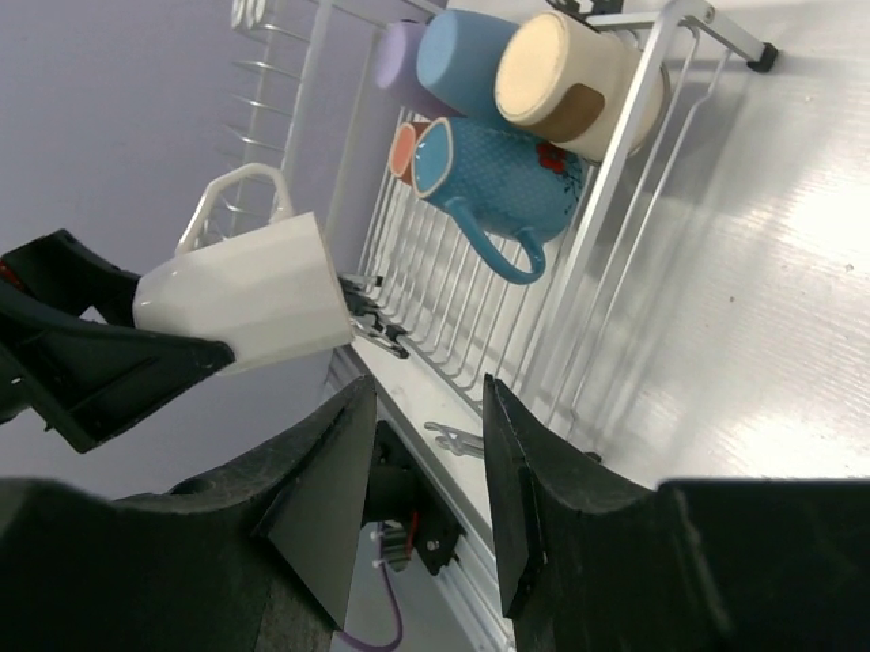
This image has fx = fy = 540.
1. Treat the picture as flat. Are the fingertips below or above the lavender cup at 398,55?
Below.
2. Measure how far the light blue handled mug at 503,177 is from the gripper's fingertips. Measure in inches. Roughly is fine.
~9 in.
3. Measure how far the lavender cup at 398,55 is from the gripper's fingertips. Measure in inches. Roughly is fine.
~13 in.
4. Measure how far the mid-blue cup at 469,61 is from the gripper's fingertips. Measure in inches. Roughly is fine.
~11 in.
